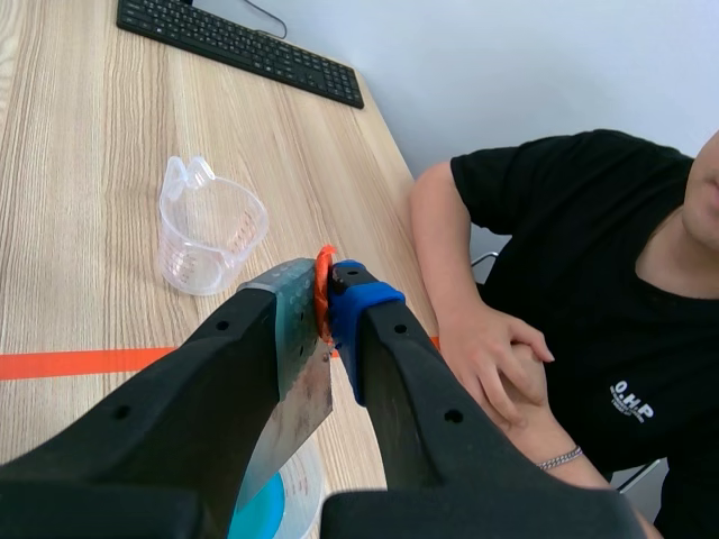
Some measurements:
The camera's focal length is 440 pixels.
> the orange-red clip located at column 324, row 284 or the black keyboard located at column 237, row 46 nearer to camera
the orange-red clip
> I want to know how far the spot at pixel column 225, row 350 is from the camera. (Unit: inches)
about 3.2 inches
> From where the camera stands, is the spot at pixel column 519, row 322 or the spot at pixel column 328, row 84 closer?
the spot at pixel column 519, row 322
> Next, the distance between the orange-red clip located at column 324, row 284 and the black keyboard located at column 237, row 46. (Unit: inches)
about 28.7 inches
